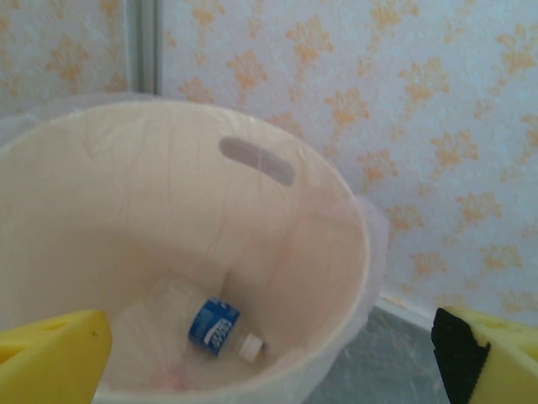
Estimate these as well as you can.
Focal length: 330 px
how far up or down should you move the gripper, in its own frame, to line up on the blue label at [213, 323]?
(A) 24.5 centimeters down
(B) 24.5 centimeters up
A
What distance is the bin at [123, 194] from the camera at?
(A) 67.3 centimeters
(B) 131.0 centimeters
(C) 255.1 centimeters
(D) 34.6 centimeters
D
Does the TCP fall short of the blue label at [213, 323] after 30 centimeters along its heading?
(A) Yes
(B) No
B
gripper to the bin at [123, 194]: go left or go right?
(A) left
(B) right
A
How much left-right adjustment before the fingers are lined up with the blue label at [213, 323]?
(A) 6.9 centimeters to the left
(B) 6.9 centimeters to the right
A
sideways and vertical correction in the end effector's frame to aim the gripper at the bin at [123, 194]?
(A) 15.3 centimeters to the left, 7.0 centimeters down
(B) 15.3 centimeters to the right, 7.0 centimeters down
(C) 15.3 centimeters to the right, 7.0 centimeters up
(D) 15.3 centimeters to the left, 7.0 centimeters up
A
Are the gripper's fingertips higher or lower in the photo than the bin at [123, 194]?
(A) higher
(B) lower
B
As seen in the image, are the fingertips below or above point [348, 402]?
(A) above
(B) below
A
